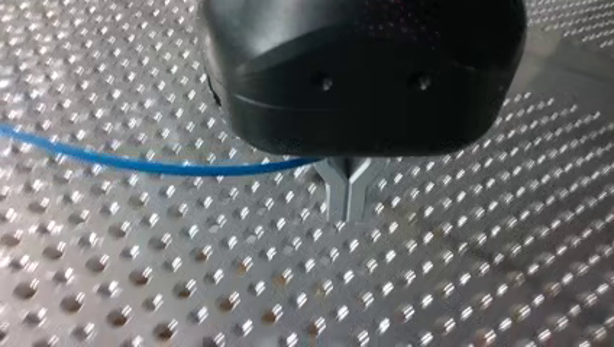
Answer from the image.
Input: how far is the spot at pixel 451,166 from the spot at pixel 306,275 in real life
Report lengths in centimeters.
Output: 13.1
Input: Using depth, how far is the spot at pixel 300,304 from the spot at pixel 532,184? Report lengths in centimeters.
Output: 18.4
Input: In this photo, does the spot at pixel 451,166 lie less than 60 cm from the point the shot was taken from? Write 1 for yes and 0 for no.
Output: 1
